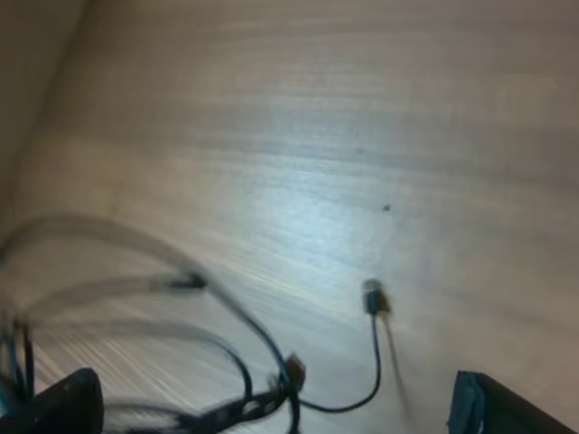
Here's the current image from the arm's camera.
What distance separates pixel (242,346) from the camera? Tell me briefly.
Roughly 45.1 cm from the viewpoint.
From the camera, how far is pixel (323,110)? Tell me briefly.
Estimated at 48.6 cm.
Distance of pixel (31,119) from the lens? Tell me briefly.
74.1 cm from the camera.
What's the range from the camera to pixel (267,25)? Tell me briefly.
Maybe 55.9 cm.
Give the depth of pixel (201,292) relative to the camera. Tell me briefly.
Looks like 49.2 cm.
